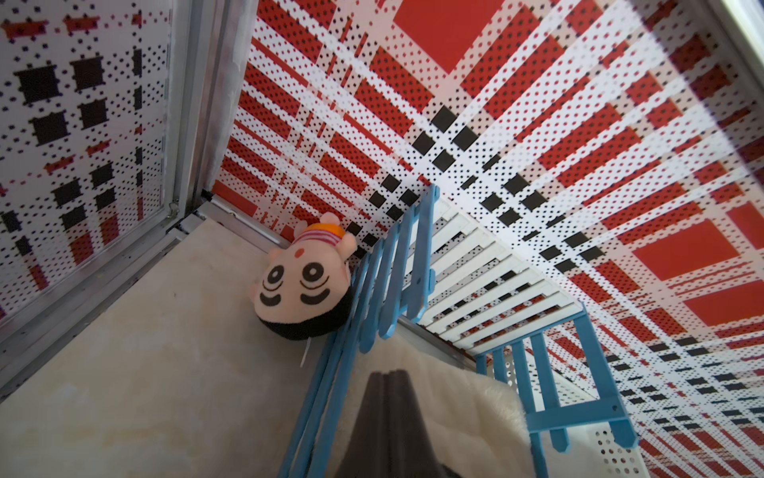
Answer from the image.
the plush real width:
14.2 cm
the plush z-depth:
28.4 cm
